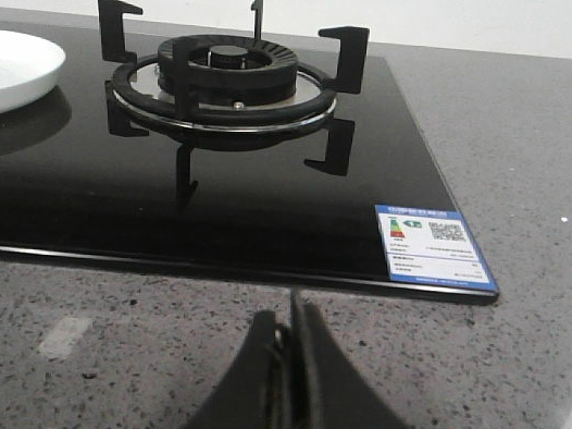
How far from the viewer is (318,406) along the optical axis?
76 millimetres

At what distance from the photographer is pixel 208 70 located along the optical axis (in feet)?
1.220

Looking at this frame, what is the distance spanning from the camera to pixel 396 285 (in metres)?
0.230

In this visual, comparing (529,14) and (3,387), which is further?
(529,14)

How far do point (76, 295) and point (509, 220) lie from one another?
0.227 metres

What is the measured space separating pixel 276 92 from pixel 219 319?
0.746ft

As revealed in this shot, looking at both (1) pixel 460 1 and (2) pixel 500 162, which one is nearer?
(2) pixel 500 162

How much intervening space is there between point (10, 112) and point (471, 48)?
1.804 ft

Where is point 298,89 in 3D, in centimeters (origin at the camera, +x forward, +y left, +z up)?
(42.6, -1.0, 9.9)

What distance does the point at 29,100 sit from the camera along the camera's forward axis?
0.363 metres

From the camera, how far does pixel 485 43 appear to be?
2.227 ft

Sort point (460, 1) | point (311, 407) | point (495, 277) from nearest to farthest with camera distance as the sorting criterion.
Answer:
1. point (311, 407)
2. point (495, 277)
3. point (460, 1)

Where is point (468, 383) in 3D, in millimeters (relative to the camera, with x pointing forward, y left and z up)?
(194, -65, -60)

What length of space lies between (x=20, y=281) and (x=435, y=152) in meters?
0.276

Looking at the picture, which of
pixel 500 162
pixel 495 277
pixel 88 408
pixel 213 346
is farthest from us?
pixel 500 162

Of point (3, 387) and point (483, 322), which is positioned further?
point (483, 322)

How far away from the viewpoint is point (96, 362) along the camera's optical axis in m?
0.186

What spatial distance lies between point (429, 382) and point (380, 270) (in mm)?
57

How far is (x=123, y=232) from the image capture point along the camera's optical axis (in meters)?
0.245

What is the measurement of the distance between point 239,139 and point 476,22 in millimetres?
454

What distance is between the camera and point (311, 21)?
674mm

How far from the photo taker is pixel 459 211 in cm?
29.0

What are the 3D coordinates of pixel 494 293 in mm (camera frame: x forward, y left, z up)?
(232, -89, -34)
